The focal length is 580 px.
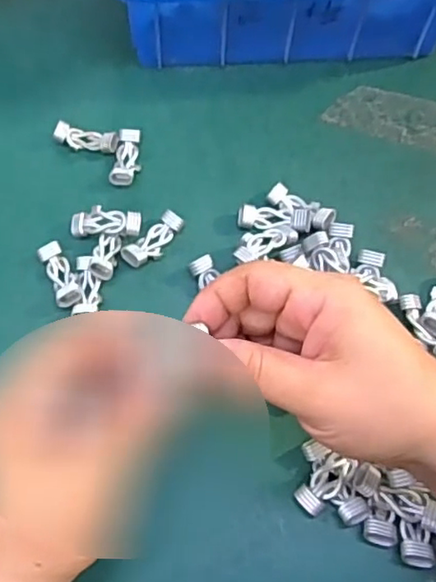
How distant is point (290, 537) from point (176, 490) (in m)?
0.06

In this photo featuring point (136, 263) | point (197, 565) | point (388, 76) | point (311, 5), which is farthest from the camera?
point (388, 76)

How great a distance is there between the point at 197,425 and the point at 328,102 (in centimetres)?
25.1

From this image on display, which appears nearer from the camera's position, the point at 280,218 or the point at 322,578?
the point at 322,578

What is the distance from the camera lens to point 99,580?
284 millimetres

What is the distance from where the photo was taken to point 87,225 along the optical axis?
36.1 centimetres

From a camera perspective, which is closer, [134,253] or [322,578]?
[322,578]

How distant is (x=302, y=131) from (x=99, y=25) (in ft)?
0.60

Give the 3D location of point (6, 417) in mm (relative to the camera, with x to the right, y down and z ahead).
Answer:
(-82, 49, 220)

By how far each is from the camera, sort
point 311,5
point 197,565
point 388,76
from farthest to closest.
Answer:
point 388,76 > point 311,5 > point 197,565

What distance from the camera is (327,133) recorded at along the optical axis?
412 millimetres

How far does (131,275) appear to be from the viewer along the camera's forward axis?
0.36 metres

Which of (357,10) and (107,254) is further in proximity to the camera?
(357,10)

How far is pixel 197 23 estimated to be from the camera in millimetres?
401

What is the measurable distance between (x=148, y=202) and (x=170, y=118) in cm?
7.4

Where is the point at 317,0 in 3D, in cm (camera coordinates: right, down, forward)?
(6.6, -19.3, 39.2)

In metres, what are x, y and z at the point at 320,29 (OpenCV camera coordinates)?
(0.070, -0.182, 0.411)

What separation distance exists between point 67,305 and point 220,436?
118 millimetres

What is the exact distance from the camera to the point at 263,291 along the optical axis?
0.812 ft

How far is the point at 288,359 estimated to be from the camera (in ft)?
0.79

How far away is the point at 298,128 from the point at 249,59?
0.07 meters

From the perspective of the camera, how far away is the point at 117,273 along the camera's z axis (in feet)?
1.17

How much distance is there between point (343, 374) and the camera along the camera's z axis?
228 mm
